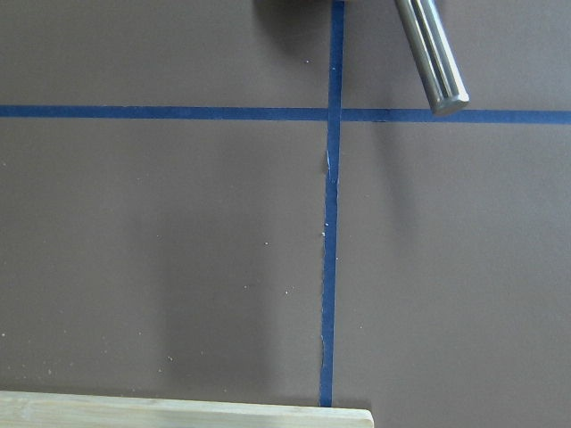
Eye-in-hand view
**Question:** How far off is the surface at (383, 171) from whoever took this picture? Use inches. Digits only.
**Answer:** 12.8

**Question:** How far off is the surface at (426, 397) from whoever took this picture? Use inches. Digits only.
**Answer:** 12.9

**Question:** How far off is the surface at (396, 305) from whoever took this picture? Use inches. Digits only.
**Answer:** 12.9

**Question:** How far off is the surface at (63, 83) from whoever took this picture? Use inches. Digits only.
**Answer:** 13.4

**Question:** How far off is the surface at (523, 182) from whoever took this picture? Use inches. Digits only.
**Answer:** 12.6

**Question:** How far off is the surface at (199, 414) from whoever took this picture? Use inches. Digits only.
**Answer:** 12.7

